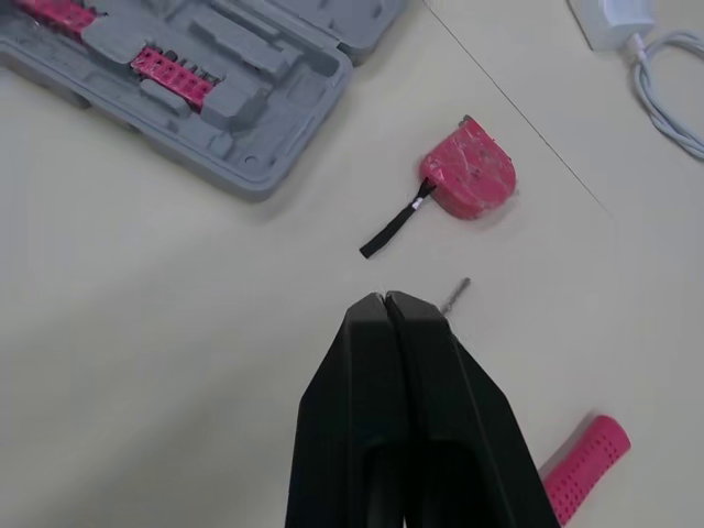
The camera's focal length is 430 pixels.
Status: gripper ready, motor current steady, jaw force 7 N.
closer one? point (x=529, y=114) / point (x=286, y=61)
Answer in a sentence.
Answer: Between point (x=529, y=114) and point (x=286, y=61), the lens is nearest to point (x=286, y=61).
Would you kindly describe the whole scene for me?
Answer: A dark gripper points down over a pale work surface. Around it are an open grey tool case holding pink strips of bits, a pink tape measure with a black strap, a small metal bit and a pink handle with a dotted texture. A white cable and a white block sit in the upper right corner.
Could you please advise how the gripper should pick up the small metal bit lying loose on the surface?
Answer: Gently, pinching across its narrow shaft.
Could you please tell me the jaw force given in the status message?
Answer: The reported jaw force is 7 N.
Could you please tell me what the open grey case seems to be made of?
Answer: It seems to be made of moulded plastic.
